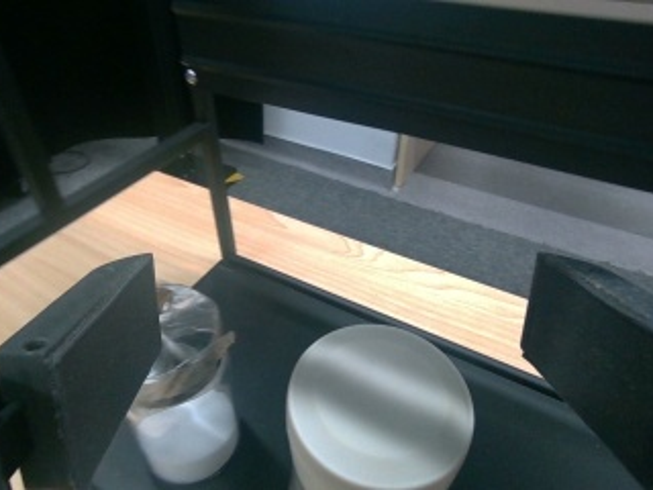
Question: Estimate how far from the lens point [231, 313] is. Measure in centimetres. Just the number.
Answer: 36.1

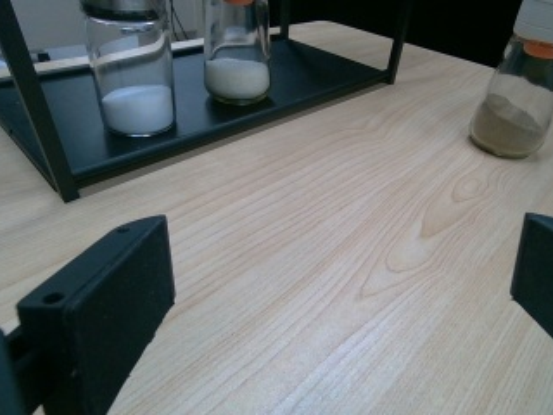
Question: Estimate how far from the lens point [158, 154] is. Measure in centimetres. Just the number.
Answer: 34.1

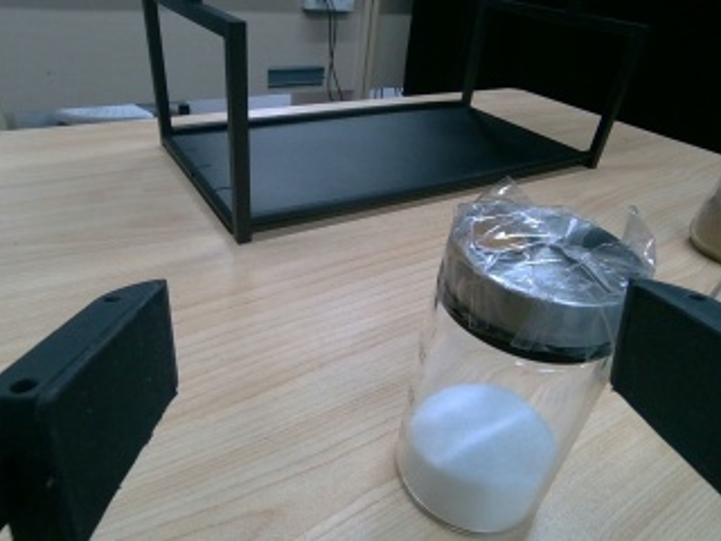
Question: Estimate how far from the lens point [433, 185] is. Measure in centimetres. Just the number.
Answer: 46.8

